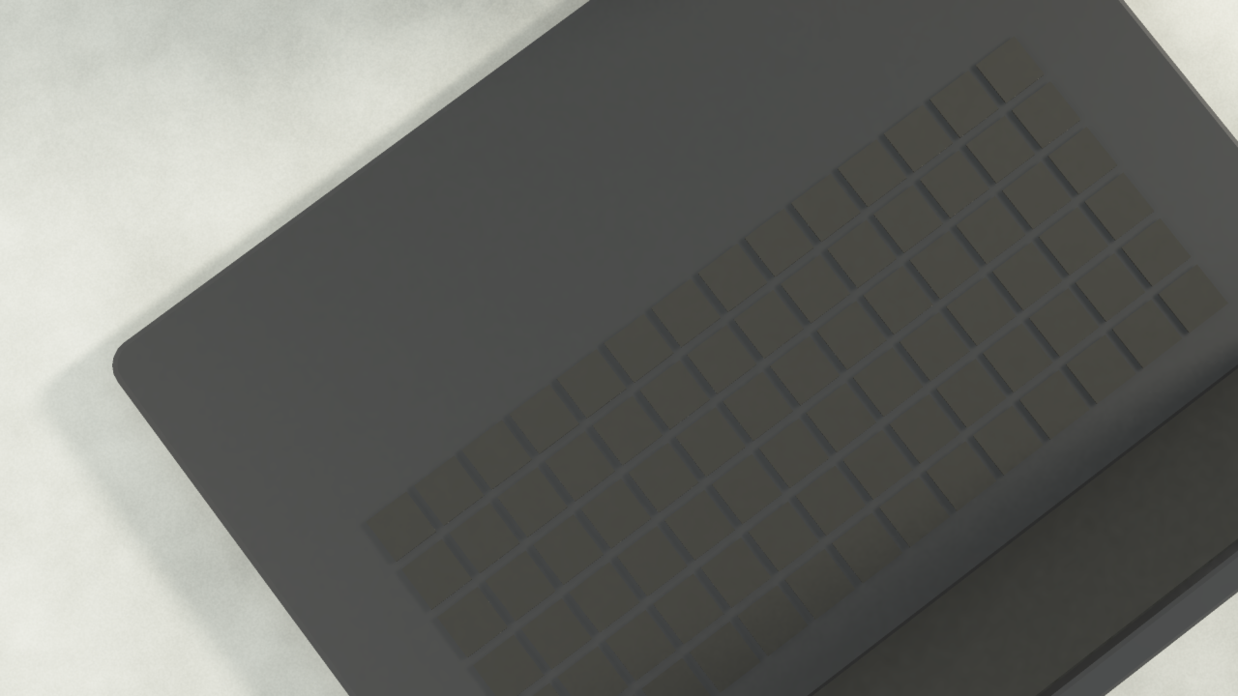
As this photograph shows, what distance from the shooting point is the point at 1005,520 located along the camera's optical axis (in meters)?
0.85

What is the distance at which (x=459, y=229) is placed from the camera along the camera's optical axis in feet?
2.84

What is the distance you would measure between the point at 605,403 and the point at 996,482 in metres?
0.13

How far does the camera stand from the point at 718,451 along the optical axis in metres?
0.85

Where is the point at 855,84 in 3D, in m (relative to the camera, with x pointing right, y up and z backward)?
(0.077, 0.086, -0.873)

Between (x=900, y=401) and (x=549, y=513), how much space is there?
11.8 cm

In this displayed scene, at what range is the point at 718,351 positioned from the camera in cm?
86.0

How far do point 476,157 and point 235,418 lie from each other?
0.376ft

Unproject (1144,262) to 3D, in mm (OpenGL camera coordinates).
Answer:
(170, 28, -864)

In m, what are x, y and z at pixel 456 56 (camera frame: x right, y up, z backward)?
(-0.054, 0.097, -0.887)

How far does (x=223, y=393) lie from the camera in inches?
33.81

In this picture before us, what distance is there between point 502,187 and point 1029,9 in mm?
182

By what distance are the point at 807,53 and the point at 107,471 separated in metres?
0.27

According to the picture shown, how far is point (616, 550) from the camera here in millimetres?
851

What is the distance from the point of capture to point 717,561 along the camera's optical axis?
0.85 m

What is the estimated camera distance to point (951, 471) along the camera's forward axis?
0.85 meters

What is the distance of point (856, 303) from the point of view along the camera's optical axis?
0.86 m

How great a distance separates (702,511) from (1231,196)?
0.20 metres
